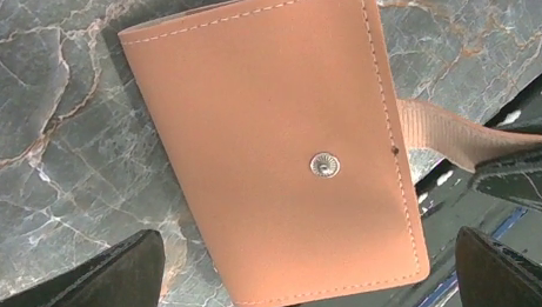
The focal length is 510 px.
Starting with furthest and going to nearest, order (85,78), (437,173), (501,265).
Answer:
(437,173) > (85,78) > (501,265)

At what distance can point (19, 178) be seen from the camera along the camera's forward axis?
157 millimetres

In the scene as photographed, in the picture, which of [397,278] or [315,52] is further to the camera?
[397,278]

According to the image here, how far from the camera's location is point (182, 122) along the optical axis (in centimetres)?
15.7

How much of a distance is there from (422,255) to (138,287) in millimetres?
91

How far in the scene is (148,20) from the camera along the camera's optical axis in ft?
0.536

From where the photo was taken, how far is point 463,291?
0.136 m

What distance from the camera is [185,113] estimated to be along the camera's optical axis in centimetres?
15.5

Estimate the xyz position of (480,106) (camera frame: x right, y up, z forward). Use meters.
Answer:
(0.106, 0.024, 0.250)

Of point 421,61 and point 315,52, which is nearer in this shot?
point 315,52

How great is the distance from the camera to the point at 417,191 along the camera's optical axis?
0.798 feet

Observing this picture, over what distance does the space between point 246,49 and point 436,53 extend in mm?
119

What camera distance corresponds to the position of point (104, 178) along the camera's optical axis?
0.168 meters

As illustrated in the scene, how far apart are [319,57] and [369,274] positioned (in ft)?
0.255

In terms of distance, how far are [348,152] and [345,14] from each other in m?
0.040

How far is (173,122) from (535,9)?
0.658ft

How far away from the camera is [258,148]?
15.5 cm

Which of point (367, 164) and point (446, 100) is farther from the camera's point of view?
point (446, 100)

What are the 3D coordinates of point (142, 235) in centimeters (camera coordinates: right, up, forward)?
(-3.4, -2.2, 14.0)

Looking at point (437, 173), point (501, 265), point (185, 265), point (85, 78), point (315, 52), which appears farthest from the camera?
point (437, 173)

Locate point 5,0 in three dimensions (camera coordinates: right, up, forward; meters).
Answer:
(-0.071, 0.041, 0.145)

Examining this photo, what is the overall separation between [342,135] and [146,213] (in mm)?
75

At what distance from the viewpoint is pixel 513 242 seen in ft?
0.943
